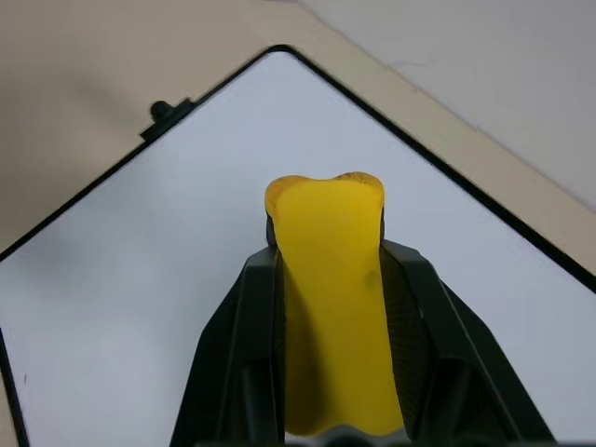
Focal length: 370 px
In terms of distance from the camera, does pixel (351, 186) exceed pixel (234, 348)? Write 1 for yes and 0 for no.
1
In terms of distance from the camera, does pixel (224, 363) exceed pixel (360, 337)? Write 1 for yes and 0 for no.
0
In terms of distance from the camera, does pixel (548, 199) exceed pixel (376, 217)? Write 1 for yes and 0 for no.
1
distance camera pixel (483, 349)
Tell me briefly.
Around 6.4 centimeters.
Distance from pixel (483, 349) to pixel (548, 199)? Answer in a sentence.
I'd say 15.1 centimeters.
